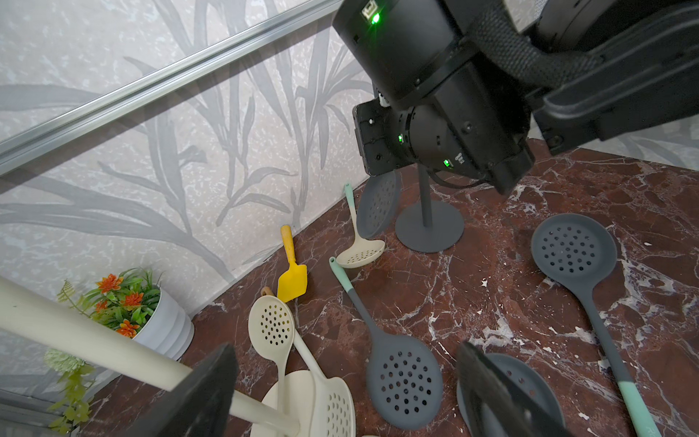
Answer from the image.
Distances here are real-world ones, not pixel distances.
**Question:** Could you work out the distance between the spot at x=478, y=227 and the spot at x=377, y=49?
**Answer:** 44.5 cm

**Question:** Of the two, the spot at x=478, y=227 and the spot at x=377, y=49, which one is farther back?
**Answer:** the spot at x=478, y=227

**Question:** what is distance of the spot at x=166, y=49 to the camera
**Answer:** 39.4 cm

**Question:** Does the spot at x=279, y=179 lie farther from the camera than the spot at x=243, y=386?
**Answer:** yes

